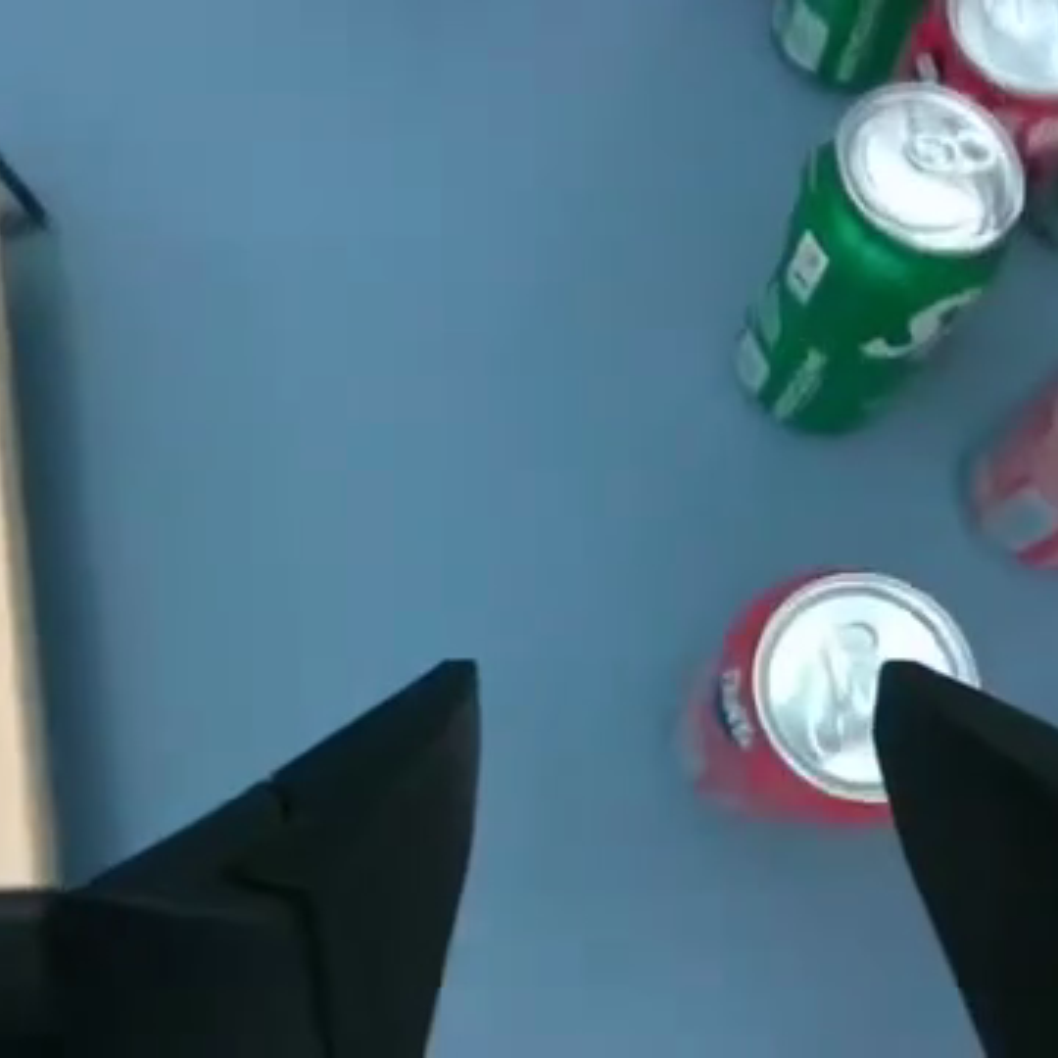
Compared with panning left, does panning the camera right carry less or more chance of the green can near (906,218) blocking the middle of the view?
More

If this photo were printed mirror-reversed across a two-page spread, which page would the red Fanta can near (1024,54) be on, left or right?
Left

